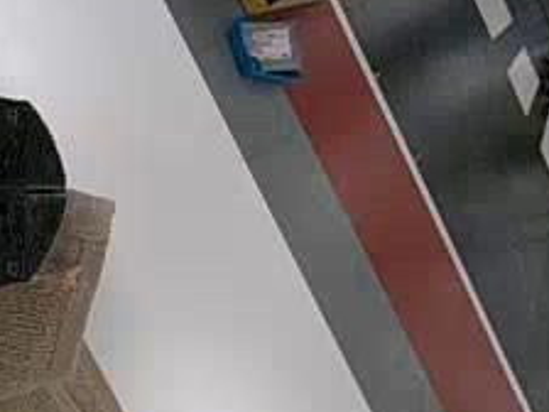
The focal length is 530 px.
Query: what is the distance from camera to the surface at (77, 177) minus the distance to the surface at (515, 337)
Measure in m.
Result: about -3.13 metres
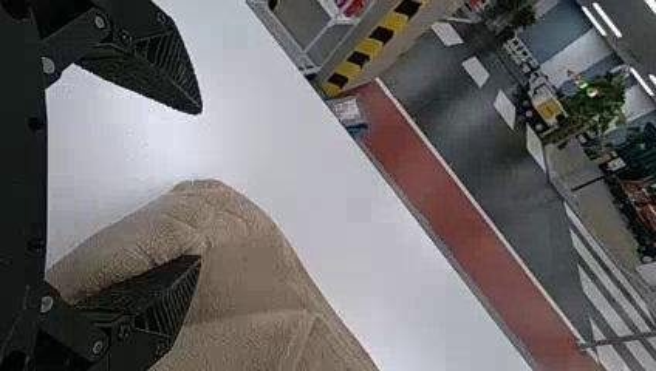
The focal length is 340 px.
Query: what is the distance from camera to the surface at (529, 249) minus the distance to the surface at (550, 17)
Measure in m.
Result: about -8.81 metres
